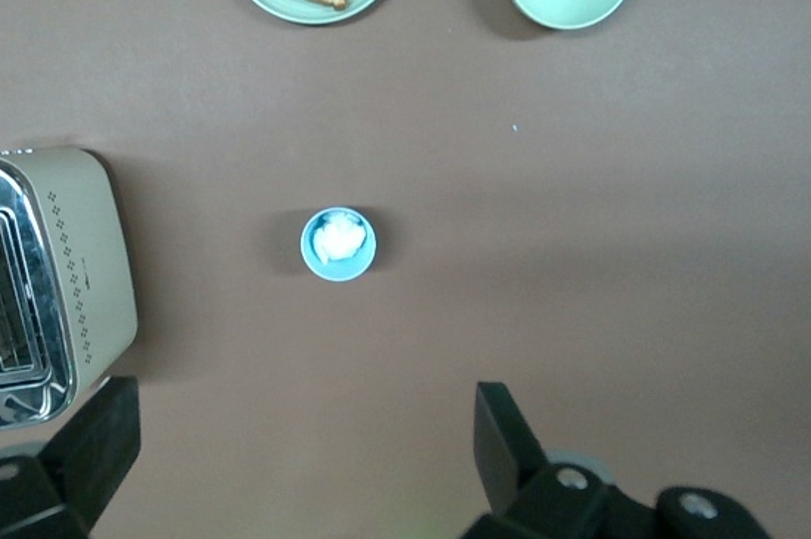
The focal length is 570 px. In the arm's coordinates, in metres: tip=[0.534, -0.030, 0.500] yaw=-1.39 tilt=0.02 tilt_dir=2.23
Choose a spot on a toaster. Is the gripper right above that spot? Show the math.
Toaster: at (25, 227)
Spot straight below the gripper: (342, 212)
Gap right in the picture ≈ -0.274 m
Gap up in the picture ≈ 0.009 m (measured in the arm's xy plane; from this camera angle, the point appears below the landing spot)
Picture right, in the arm's axes = (cos(yaw), sin(yaw)) = (cos(-1.39), sin(-1.39)) = (0.180, -0.984)
Picture up, in the arm's axes = (-sin(yaw), cos(yaw)) = (0.984, 0.180)
Move = gap right · picture right + gap up · picture up = -0.274 · (0.180, -0.984) + 0.009 · (0.984, 0.180) = (-0.040, 0.271) m
Target = tip + move = (0.534, -0.030) + (-0.040, 0.271) = (0.494, 0.241) m
Distance to move = √((-0.040)² + 0.271²) = 0.274 m
Lined up (within 0.02 m)? 0.274 ≥ 0.02, so no
